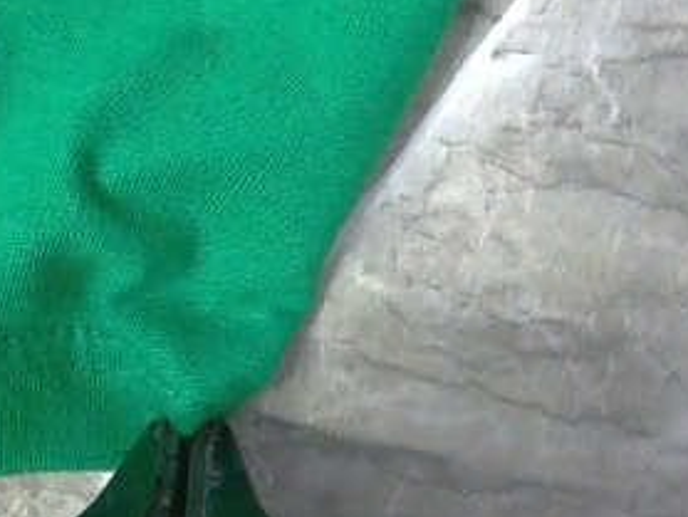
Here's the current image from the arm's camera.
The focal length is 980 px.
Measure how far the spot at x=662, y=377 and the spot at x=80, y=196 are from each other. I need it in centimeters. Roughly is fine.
8 cm.

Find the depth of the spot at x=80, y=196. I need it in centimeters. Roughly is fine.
13 cm.

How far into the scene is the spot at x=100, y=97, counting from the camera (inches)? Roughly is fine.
5 in.

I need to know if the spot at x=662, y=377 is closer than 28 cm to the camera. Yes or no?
Yes.

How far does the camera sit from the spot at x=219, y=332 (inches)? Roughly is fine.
5 in.

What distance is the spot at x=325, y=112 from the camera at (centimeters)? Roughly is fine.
13 cm.

